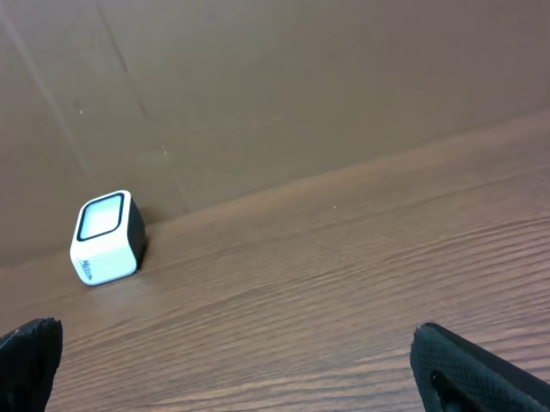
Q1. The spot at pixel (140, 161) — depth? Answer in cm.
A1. ~61.3 centimetres.

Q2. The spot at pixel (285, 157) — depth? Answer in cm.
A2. ~62.2 centimetres.

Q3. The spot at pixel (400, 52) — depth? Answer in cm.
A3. ~56.1 centimetres.

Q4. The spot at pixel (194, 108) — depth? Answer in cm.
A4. ~57.8 centimetres.

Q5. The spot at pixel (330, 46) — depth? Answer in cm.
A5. ~55.1 centimetres.

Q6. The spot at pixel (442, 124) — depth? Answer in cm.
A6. ~61.3 centimetres.

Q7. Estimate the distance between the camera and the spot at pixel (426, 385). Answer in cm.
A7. ~9.2 centimetres.

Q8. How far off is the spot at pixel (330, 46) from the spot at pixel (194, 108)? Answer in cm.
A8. ~22.4 centimetres.

